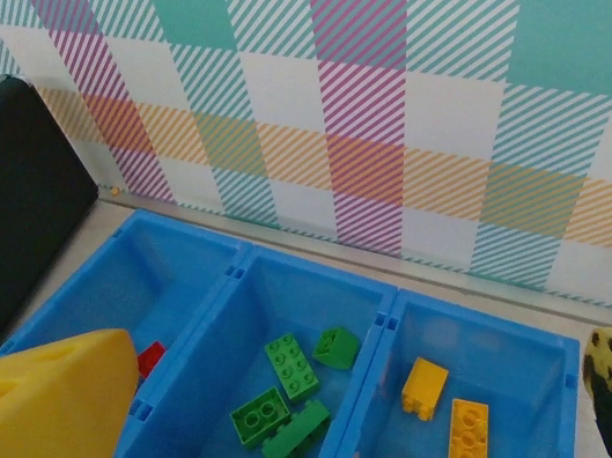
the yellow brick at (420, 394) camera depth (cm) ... 41.9
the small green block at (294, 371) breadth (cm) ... 3.1
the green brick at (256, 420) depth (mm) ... 429
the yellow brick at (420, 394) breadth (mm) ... 32
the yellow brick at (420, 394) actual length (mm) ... 46
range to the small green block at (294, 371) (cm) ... 45.3
